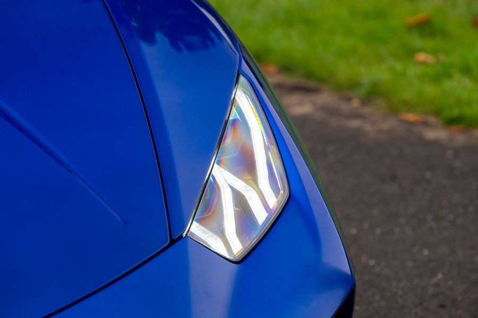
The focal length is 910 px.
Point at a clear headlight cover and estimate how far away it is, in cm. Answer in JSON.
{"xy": [241, 182], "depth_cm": 216.2}
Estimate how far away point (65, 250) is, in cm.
194.5
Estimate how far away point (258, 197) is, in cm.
213.5
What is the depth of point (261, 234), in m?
2.063
